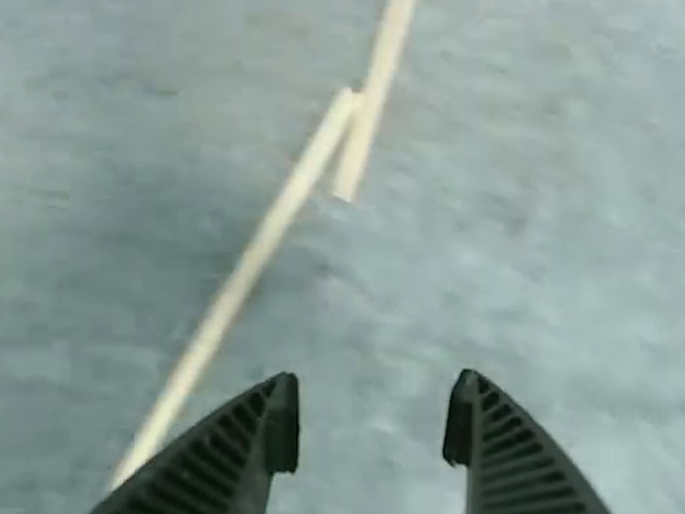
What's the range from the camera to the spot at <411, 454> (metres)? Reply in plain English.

The z-distance from the camera to the spot at <411, 454> is 0.218 metres.

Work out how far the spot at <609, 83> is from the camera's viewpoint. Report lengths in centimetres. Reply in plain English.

The camera is separated from the spot at <609, 83> by 26.3 centimetres.

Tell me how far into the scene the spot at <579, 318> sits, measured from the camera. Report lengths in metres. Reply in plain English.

In this image, the depth of the spot at <579, 318> is roughly 0.233 metres.

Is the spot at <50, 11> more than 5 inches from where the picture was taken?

yes

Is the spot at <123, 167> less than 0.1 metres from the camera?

no

